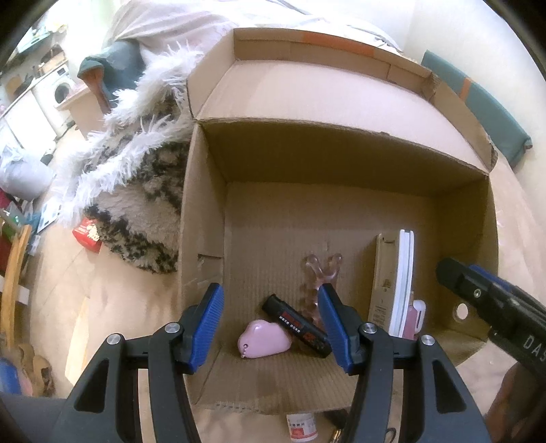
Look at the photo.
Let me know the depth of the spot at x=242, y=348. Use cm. Somewhere near 16.3 centimeters.
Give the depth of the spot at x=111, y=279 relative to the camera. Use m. About 0.206 meters from the camera.
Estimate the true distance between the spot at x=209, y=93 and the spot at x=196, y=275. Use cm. Approximately 13.2 centimeters.
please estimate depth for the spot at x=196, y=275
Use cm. That's 12.0 centimeters.
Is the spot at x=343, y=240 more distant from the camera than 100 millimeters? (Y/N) Y
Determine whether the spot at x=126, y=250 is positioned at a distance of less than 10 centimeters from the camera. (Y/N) N
